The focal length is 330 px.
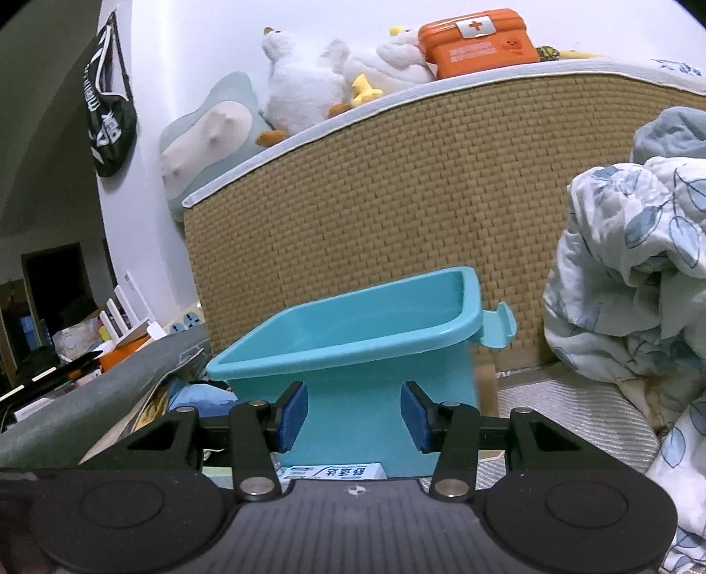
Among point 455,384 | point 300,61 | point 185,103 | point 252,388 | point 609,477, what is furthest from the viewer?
point 185,103

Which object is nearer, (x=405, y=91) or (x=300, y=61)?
(x=405, y=91)

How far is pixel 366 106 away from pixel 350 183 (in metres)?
0.129

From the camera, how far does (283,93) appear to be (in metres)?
0.529

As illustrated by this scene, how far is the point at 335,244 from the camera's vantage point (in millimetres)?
504

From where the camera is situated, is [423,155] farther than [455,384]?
Yes

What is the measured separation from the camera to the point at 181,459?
60mm

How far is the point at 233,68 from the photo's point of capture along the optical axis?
2.049 ft

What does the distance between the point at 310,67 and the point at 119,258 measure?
68.2 cm

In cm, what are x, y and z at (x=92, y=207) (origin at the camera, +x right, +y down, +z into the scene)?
(-302.2, -123.3, 277.8)

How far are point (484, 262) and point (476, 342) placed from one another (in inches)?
8.68

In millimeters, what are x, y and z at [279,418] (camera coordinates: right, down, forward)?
(-22, 31, 94)

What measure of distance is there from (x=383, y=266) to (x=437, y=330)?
0.287 m

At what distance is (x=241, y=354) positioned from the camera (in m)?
0.346

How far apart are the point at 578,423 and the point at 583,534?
0.982ft

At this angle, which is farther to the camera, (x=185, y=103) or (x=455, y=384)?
(x=185, y=103)

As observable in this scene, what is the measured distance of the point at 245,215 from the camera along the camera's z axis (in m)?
0.545

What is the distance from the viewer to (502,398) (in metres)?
0.356

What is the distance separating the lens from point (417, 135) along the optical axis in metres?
0.426

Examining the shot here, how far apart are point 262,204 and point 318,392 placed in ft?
1.269

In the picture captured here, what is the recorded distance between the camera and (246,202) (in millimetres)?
538

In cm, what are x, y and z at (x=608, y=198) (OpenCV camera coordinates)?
(21.5, -9.8, 20.3)

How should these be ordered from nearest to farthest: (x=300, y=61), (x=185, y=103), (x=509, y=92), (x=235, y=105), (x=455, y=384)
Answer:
(x=455, y=384) → (x=509, y=92) → (x=300, y=61) → (x=235, y=105) → (x=185, y=103)
